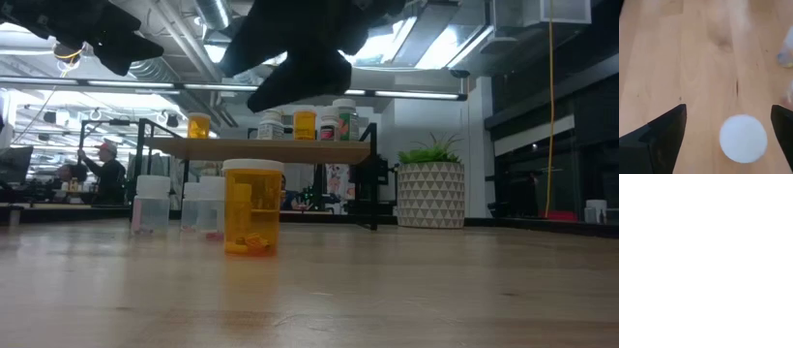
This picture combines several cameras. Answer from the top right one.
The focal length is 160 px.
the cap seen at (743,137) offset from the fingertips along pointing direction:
2.4 cm
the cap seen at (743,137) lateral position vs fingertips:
1.7 cm right
